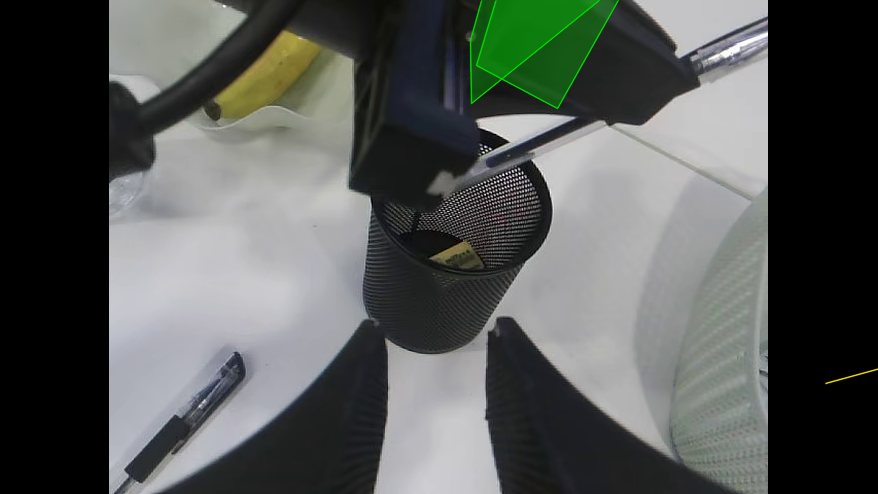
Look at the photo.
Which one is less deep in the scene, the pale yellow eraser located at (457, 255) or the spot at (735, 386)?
the spot at (735, 386)

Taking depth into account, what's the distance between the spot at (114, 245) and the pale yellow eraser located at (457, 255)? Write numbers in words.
one hundred ninety-nine millimetres

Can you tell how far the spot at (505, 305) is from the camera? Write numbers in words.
three hundred fourteen millimetres

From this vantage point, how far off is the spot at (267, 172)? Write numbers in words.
three hundred thirty-nine millimetres

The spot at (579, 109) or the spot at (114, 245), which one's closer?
the spot at (579, 109)

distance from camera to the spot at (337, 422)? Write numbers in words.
seventy-six millimetres

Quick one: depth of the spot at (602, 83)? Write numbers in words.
one hundred forty-eight millimetres

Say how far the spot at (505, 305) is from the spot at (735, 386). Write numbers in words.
one hundred twenty-nine millimetres

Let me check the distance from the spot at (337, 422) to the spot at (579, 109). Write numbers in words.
one hundred twenty-one millimetres

